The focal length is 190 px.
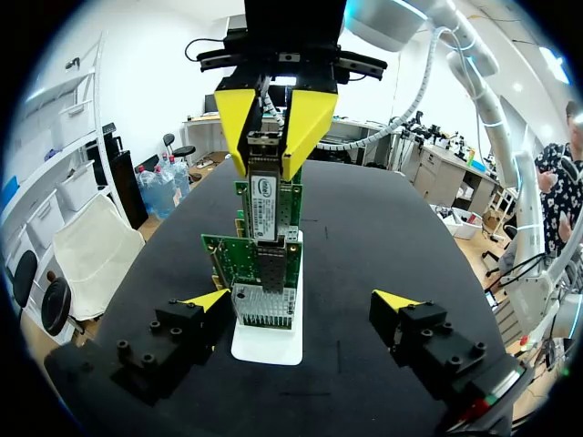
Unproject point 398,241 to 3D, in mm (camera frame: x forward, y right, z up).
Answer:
(355, 200, -39)

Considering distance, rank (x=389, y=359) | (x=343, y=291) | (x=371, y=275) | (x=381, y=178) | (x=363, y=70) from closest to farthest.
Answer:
1. (x=363, y=70)
2. (x=389, y=359)
3. (x=343, y=291)
4. (x=371, y=275)
5. (x=381, y=178)

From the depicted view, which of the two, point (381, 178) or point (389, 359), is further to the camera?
point (381, 178)

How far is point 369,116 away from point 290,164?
3.014m

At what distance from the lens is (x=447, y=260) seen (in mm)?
314

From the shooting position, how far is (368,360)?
175mm

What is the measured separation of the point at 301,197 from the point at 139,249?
2.962 ft

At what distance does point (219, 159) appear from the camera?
274.7cm

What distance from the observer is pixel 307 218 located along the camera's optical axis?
15.38 inches

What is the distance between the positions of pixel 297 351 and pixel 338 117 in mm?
2645

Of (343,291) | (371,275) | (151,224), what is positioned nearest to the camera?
(343,291)

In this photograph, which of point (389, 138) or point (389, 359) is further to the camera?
point (389, 138)

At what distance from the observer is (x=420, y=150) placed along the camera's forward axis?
1739mm

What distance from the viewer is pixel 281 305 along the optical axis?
161 millimetres

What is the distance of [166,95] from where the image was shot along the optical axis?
1.564 metres

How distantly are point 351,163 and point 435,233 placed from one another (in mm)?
2459

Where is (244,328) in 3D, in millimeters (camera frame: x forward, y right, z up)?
(197, -66, -126)

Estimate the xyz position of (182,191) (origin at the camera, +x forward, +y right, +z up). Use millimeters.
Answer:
(1668, -1195, 316)

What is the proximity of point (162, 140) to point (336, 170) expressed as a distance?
2.383 meters

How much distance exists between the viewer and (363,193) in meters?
0.505

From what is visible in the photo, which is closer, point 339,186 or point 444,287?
point 444,287

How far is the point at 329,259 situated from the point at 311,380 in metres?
0.191

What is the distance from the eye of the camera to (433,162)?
154.4cm
